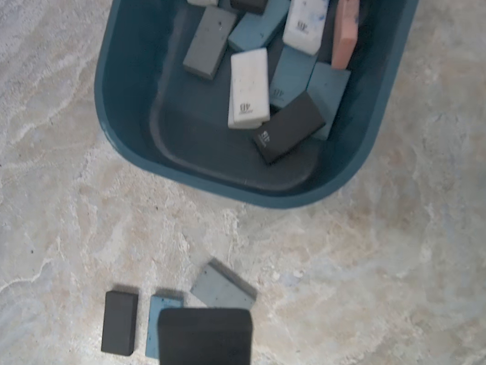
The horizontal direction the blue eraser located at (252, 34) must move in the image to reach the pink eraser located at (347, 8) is right.
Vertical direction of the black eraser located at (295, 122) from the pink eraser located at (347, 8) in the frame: down
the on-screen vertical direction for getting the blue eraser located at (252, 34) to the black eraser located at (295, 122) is down
